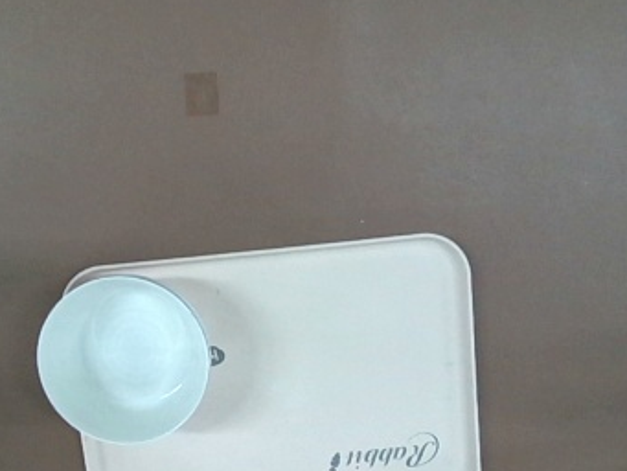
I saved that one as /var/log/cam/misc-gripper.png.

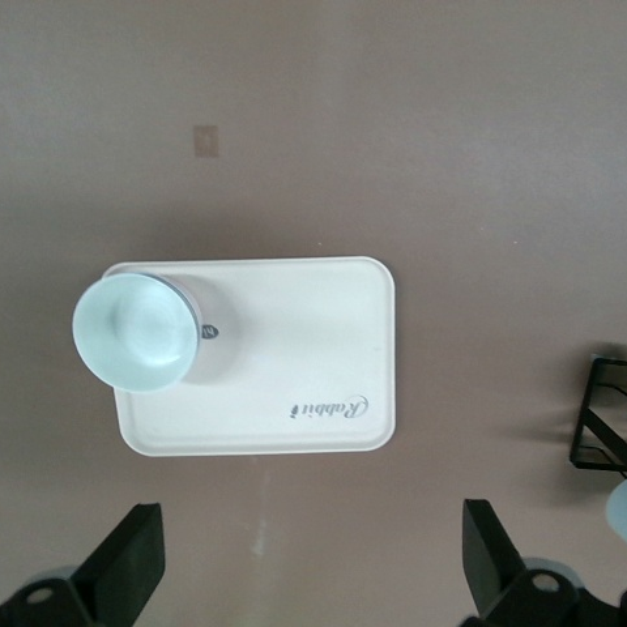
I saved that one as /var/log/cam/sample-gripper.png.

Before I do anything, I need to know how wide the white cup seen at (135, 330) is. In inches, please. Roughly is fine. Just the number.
5

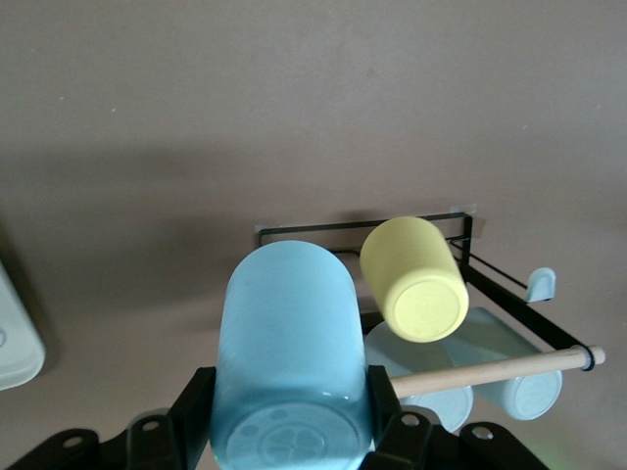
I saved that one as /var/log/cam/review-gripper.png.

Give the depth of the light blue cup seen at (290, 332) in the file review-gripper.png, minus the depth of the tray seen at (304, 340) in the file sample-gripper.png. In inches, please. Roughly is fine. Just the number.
-16

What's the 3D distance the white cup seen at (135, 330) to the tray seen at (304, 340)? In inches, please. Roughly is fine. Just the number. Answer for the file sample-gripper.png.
7

